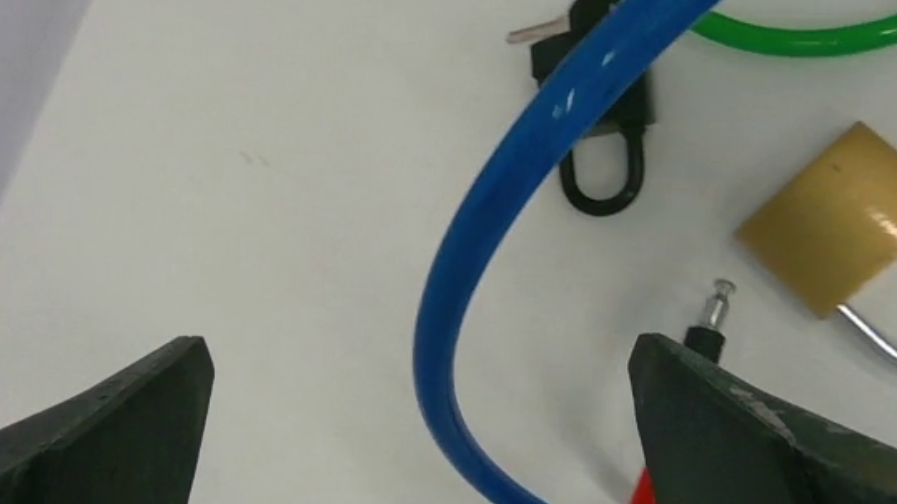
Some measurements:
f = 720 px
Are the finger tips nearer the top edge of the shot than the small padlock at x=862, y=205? no
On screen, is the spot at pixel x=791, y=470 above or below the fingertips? below
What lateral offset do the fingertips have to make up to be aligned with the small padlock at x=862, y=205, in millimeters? right by 174
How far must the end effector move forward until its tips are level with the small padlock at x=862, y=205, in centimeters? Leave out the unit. 11.4
